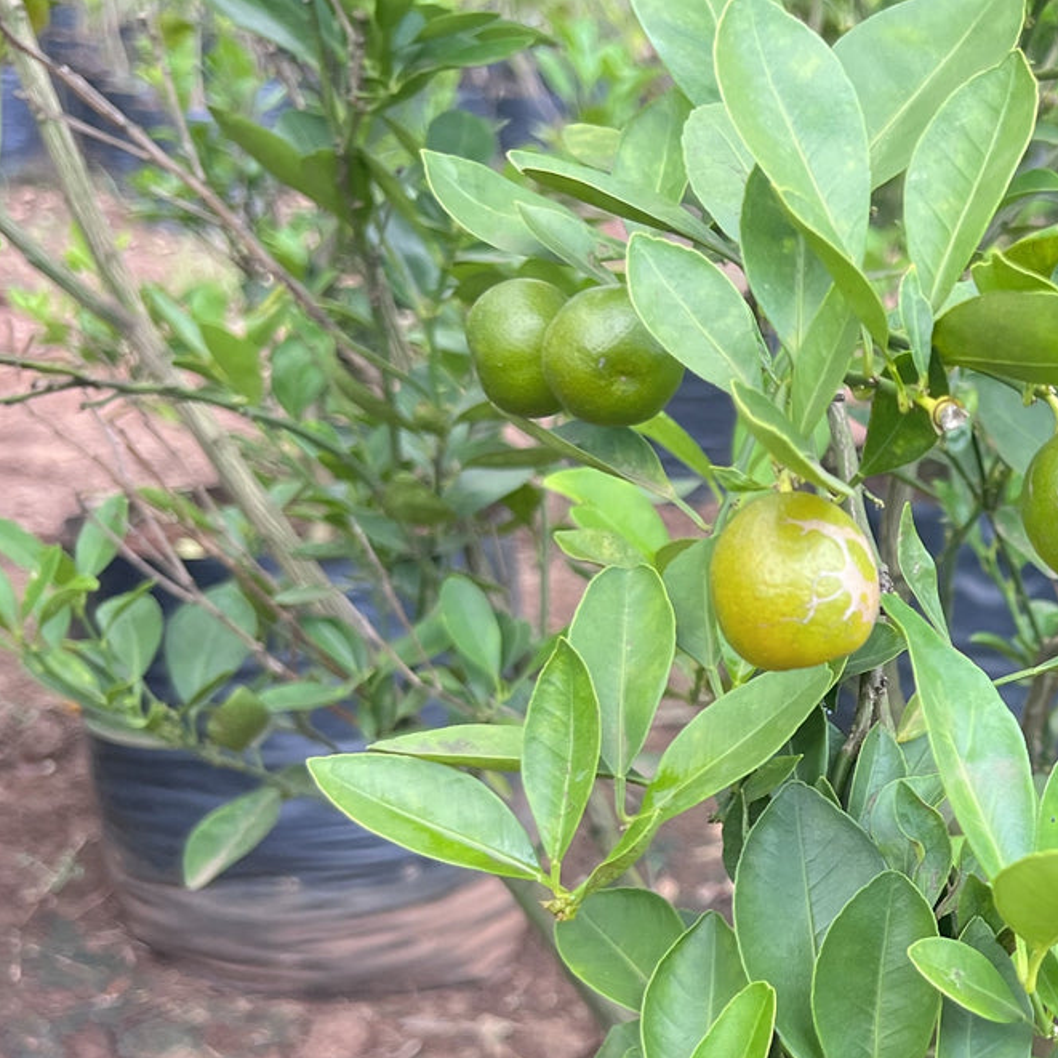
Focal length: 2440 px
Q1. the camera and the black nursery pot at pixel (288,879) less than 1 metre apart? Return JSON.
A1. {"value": false}

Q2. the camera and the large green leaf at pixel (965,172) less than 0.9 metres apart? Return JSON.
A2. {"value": true}

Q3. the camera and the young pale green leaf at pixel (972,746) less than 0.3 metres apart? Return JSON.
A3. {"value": false}

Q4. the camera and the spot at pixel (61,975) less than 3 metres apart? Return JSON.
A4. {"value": true}

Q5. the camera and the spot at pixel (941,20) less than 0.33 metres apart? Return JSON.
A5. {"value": false}

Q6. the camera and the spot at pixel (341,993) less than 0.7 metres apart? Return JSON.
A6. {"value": false}

